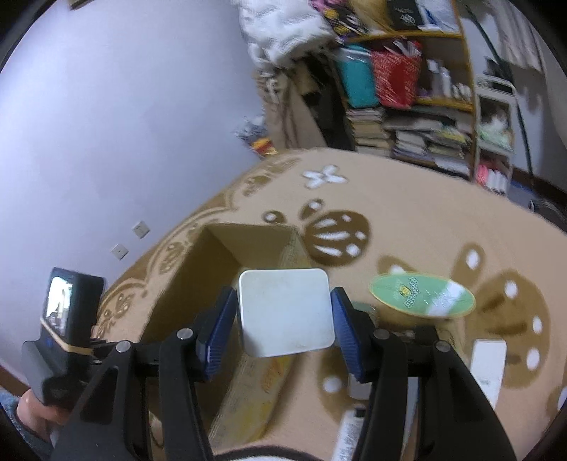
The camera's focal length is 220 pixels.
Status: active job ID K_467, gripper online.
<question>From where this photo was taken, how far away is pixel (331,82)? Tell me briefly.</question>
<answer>It's 1.009 metres away.</answer>
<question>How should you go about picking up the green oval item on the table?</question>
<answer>It looks flat, so I should grip it gently by its narrow sides, keeping my fingertips low to the table.</answer>
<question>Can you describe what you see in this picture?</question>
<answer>A black gripper holds a white object near an open brown box on a table with a patterned brown cloth, where a green oval item and other small things lie, with a cluttered shelf behind.</answer>
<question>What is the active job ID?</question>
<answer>The active job ID is K_467.</answer>
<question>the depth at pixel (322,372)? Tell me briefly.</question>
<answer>It's about 0.214 metres away.</answer>
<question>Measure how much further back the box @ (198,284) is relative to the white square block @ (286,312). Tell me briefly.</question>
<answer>Around 0.174 metres deeper.</answer>
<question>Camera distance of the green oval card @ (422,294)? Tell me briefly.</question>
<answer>It's about 0.219 metres away.</answer>
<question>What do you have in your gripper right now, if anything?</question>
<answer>I'm holding a white, squarish object with rounded corners between my fingers.</answer>
